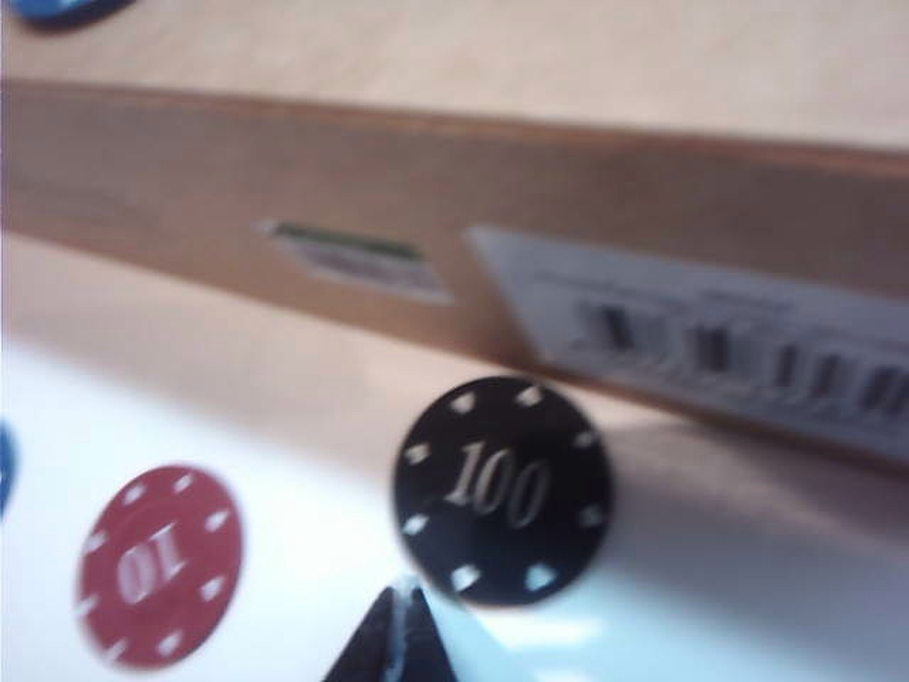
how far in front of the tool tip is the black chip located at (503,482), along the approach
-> 1.8 cm.
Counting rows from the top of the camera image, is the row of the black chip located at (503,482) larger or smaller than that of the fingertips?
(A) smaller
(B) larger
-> A
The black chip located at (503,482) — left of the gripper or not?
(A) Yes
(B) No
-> B
